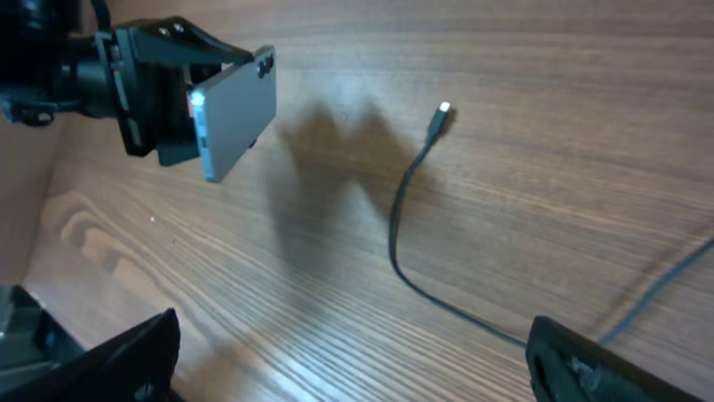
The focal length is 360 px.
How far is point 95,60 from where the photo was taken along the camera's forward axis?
271mm

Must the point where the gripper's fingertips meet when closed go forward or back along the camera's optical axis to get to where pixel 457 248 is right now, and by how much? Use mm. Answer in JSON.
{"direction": "forward", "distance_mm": 229}

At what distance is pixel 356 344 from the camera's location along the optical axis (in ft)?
1.18

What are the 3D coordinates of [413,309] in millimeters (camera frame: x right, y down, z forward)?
(56, 102, 336)

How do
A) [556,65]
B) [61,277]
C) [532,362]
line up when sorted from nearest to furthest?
[532,362], [556,65], [61,277]

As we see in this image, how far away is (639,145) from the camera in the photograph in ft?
0.88

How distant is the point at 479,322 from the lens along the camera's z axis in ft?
1.01

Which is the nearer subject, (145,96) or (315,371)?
(145,96)

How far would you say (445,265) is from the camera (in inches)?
12.87

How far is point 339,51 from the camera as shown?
417mm

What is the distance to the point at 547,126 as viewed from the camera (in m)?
0.30

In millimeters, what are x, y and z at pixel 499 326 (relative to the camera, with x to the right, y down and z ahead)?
(121, 105, 299)

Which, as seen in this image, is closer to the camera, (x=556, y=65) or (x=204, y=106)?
(x=204, y=106)

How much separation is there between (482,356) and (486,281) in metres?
0.06

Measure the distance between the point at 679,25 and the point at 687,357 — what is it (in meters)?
0.24

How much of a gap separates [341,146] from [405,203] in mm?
99

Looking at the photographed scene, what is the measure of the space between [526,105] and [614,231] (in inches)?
4.81

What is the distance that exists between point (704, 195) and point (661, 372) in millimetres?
125

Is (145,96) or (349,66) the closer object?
(145,96)

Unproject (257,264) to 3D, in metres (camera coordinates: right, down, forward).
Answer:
(-0.117, 0.078, 0.438)

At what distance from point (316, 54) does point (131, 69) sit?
0.23 meters

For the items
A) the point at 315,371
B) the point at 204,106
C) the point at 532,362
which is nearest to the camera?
the point at 532,362

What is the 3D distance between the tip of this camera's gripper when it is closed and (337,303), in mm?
292

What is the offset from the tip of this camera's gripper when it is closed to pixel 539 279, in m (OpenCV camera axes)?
(0.149, 0.029, 0.194)

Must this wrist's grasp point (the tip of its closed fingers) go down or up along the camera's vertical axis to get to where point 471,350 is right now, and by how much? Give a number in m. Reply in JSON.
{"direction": "down", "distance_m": 0.093}

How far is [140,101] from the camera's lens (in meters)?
0.27

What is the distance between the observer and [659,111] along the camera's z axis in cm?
26.4
